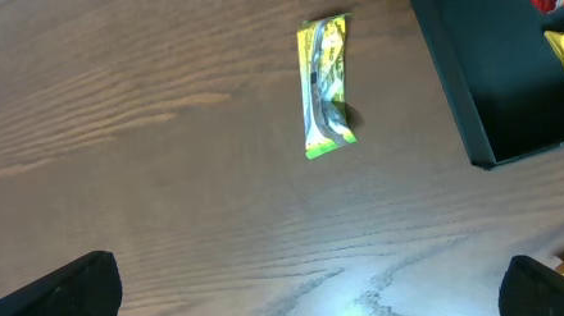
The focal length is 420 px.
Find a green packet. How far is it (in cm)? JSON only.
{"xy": [322, 33], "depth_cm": 35.1}
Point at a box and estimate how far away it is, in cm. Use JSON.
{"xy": [522, 113], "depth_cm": 33.7}
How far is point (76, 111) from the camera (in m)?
0.447
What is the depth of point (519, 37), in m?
0.342
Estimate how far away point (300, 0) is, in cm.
39.2
